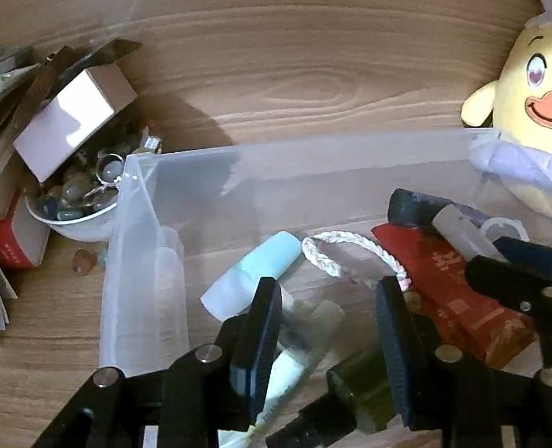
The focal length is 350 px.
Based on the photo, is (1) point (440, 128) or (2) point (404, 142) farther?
(1) point (440, 128)

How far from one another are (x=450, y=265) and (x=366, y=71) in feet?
0.56

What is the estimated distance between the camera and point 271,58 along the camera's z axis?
0.25 meters

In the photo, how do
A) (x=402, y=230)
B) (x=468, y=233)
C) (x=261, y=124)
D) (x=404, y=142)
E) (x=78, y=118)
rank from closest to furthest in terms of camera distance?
(x=468, y=233), (x=78, y=118), (x=404, y=142), (x=402, y=230), (x=261, y=124)

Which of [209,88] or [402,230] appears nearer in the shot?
[402,230]

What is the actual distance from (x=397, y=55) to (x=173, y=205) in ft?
0.70

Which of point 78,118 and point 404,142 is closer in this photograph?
point 78,118

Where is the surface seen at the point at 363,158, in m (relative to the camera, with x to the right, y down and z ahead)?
(0.055, -0.041, 0.213)

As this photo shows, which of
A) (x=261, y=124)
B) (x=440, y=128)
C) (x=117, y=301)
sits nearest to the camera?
(x=117, y=301)

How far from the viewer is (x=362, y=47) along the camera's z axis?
250 mm

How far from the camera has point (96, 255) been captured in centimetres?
22.8

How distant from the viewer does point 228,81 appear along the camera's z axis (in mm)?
256

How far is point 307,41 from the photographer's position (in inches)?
9.51

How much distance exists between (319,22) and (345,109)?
3.33 inches

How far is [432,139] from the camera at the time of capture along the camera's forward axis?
0.21 meters

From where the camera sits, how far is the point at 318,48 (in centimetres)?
24.7

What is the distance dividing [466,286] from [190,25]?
0.26 meters

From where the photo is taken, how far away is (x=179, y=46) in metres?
0.23

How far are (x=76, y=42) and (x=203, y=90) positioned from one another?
112 mm

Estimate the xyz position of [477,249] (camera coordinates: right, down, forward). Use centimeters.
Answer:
(9.4, 1.4, 14.5)

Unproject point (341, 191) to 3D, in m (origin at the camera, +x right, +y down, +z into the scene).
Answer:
(0.045, -0.023, 0.238)

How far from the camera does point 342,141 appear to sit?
198 mm

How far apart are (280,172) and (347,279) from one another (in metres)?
0.08
